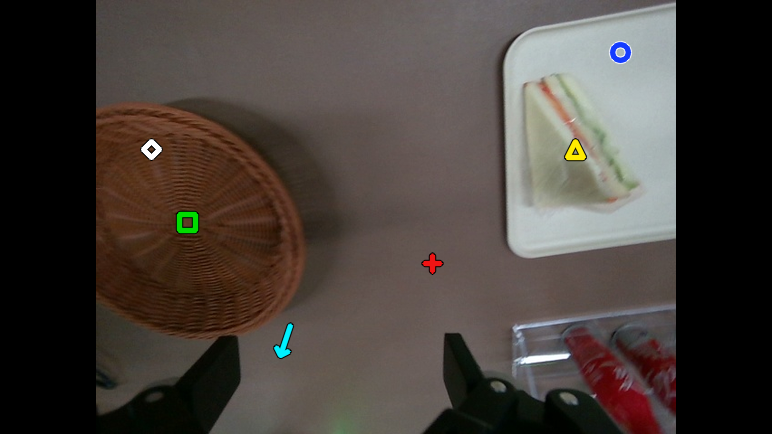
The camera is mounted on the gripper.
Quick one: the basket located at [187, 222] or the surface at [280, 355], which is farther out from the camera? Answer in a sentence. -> Of the surface at [280, 355] and the basket located at [187, 222], the one with the larger depth is the surface at [280, 355].
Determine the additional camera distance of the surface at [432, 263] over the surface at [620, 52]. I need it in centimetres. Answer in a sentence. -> Taking the surface at [620, 52] as the reference, the surface at [432, 263] is farther away by 10.8 cm.
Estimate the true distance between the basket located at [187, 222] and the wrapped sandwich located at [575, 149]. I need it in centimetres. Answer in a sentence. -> The distance from the basket located at [187, 222] to the wrapped sandwich located at [575, 149] is 46.3 cm.
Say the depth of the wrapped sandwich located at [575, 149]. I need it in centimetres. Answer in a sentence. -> The depth of the wrapped sandwich located at [575, 149] is 39.4 cm.
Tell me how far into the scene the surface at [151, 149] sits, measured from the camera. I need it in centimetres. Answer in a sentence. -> The camera sees the surface at [151, 149] at a depth of 38.9 cm.
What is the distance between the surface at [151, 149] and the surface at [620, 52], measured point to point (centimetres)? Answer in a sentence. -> The 3D distance between the surface at [151, 149] and the surface at [620, 52] comes to 51.5 cm.
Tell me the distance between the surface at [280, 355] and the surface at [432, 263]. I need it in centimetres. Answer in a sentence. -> As the crow flies, the surface at [280, 355] to the surface at [432, 263] is 27.7 cm.
